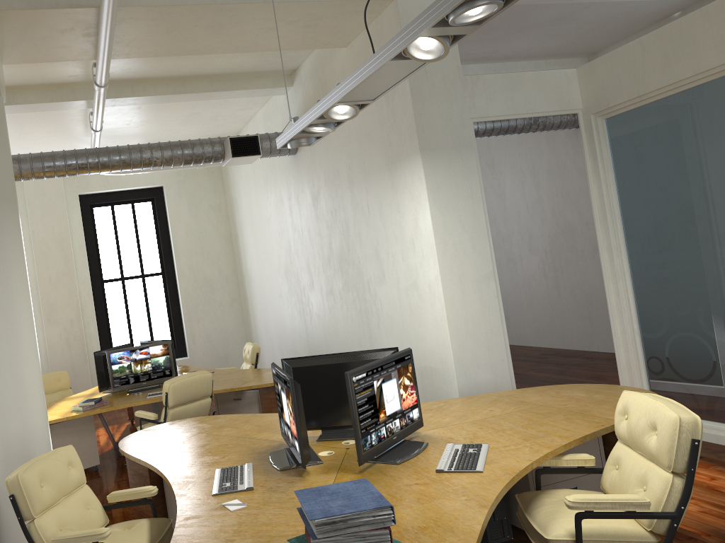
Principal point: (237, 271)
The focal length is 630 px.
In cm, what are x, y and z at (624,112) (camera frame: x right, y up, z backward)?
(345, 142, -560)

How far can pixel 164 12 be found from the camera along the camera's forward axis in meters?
5.12

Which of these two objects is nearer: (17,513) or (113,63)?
(17,513)

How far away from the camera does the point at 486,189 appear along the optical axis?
11.9 m

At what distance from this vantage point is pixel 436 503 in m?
2.82

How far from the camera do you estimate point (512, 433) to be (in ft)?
12.2

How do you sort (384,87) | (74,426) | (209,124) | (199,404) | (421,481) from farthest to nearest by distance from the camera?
(209,124), (74,426), (199,404), (384,87), (421,481)

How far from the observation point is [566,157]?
32.6ft

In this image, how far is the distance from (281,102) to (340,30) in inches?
100

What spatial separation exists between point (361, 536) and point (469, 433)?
5.98 ft

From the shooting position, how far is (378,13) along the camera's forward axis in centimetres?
579

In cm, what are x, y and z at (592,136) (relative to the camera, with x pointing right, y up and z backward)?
(332, 126, -588)

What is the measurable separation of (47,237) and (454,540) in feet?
32.1

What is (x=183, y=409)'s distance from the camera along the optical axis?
6399 mm

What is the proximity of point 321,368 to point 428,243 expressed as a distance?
1962 millimetres

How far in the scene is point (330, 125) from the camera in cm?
446

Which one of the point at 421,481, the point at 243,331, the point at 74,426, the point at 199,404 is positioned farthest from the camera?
the point at 243,331

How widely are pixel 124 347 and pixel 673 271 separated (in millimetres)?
6090

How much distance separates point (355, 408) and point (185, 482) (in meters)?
1.11

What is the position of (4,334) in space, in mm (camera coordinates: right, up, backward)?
(-1785, -481, -4822)

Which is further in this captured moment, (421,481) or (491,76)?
(491,76)

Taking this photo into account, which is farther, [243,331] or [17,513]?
[243,331]

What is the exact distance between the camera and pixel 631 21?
26.2 ft
